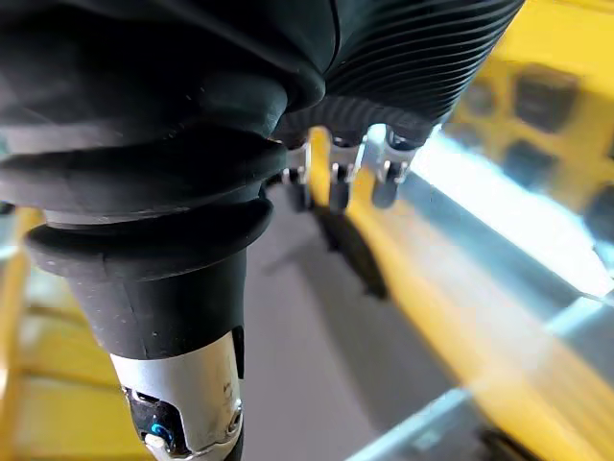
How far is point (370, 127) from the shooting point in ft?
0.432

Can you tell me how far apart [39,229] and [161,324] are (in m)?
0.035

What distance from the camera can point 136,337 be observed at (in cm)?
7.6

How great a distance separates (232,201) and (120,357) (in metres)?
0.054

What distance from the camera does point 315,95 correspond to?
0.237 feet

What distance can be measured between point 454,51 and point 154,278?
0.341ft

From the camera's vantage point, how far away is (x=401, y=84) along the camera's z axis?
0.321 ft

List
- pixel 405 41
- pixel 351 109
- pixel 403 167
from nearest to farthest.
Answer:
pixel 405 41 → pixel 351 109 → pixel 403 167

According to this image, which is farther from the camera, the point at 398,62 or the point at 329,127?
the point at 329,127

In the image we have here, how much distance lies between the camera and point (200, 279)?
0.245 feet

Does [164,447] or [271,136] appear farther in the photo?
[271,136]

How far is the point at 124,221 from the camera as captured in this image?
6.3 cm

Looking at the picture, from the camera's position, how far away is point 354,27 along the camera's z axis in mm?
69

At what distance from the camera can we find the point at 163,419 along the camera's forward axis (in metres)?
0.087

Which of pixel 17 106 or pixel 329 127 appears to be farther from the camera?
pixel 329 127

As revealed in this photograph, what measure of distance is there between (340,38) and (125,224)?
0.215ft

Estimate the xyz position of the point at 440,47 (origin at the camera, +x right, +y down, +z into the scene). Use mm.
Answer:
(41, -57, 84)

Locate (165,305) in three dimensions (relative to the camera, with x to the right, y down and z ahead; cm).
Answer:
(-3.4, 1.6, 7.3)

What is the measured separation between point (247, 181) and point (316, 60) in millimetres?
31

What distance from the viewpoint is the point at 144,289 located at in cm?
6.9

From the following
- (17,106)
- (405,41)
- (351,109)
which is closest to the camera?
(17,106)

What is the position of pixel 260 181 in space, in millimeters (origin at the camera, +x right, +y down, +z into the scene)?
(-10, -15, 71)

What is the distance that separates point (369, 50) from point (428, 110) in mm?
42
